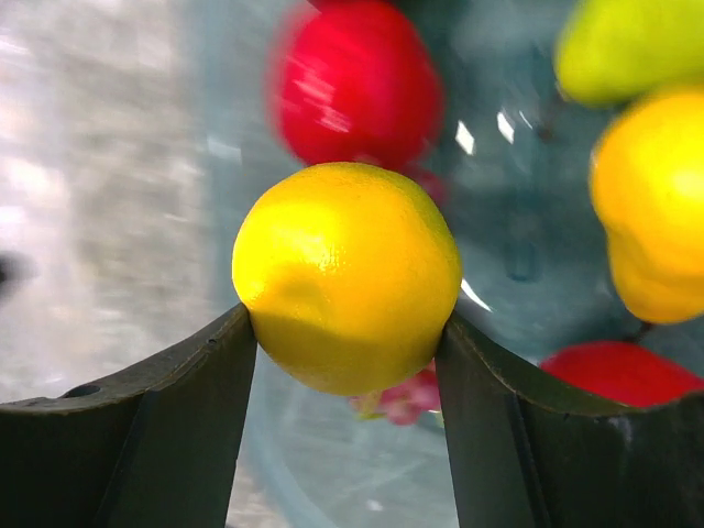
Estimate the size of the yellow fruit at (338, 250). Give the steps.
Physical size: about 7.1 cm
Edges: (303, 171), (397, 383)
Size in pixels = sqrt((397 - 303)^2 + (383 - 171)^2) = 232 px
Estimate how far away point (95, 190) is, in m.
0.354
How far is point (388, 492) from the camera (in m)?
0.274
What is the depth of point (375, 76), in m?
0.156
